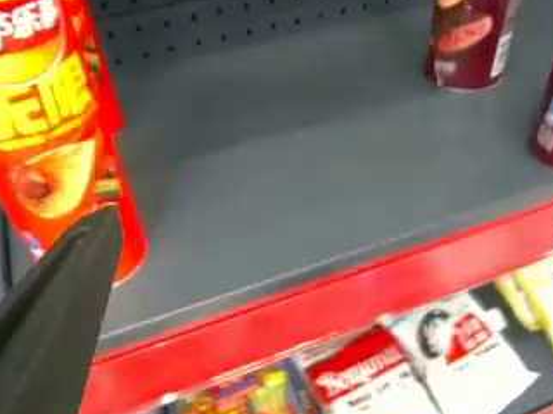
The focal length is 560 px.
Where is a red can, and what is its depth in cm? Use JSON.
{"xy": [493, 0], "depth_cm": 41.4}
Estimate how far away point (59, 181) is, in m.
0.268
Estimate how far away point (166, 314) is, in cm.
30.9
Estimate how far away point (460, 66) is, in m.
0.450
